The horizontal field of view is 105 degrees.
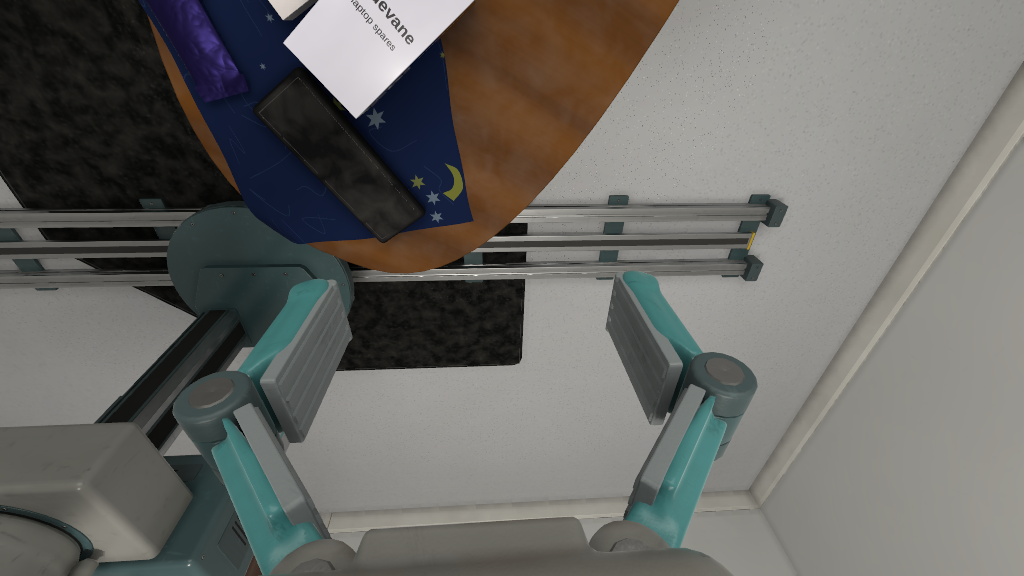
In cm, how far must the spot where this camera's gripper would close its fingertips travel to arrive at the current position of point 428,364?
146.4

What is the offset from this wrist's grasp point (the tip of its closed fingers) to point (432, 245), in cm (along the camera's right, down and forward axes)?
(-12.5, -8.0, 54.3)

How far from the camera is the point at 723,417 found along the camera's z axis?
0.304ft

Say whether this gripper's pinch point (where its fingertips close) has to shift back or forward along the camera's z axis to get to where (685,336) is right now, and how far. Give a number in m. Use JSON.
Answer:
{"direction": "back", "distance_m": 0.030}

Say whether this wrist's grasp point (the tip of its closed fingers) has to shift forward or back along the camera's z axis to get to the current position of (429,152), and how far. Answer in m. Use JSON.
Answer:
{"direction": "forward", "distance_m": 0.456}

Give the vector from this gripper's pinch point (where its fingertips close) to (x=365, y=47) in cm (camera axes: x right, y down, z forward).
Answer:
(-15.2, -27.4, 30.4)

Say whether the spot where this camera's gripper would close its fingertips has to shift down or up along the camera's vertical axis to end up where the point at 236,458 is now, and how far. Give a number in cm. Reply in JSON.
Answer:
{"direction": "down", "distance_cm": 2.8}

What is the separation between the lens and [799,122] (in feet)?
3.657

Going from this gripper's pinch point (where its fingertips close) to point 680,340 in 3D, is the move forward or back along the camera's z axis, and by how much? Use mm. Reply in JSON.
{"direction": "back", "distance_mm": 32}

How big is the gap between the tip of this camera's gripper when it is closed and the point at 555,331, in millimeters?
1373

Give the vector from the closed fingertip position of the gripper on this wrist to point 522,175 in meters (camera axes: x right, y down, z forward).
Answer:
(0.027, -0.183, 0.485)

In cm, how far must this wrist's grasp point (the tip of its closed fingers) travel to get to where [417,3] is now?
42.9

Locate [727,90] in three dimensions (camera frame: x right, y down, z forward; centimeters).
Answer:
(57.4, -52.6, 105.6)

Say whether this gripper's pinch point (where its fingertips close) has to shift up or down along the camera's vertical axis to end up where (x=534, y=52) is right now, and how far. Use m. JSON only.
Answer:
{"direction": "up", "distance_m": 0.321}

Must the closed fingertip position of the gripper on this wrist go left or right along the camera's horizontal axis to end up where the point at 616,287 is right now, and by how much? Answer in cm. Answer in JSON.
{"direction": "right", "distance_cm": 4.6}

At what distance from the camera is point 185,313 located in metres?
1.340

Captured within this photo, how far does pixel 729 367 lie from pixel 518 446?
1.923m

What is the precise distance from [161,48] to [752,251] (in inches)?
60.11

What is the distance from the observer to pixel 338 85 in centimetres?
45.9

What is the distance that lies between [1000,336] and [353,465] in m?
2.376
